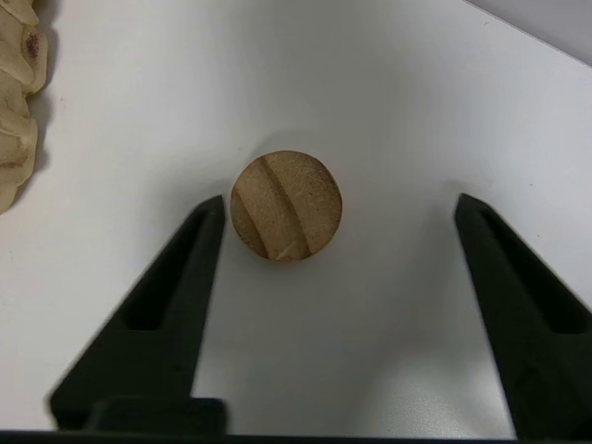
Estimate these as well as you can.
Find the depth of the surface at (226,329). (in millimetres) Number only.
136
the camera and the surface at (132,216) more than 95 mm apart? Answer yes or no.
yes
distance camera the surface at (47,332)
(in millimetres) Number only.
139
Along the viewing direction, how far away is the surface at (559,85)? (in millimetres) Number only.
137
In this picture, how far from the camera is the surface at (540,194)? (in millimetres) Number only.
134
How far back from the lens is the surface at (246,419)? (in millimetres) Number only.
133
Let me know the depth of the surface at (268,300). (in millimetres) Number only.
136
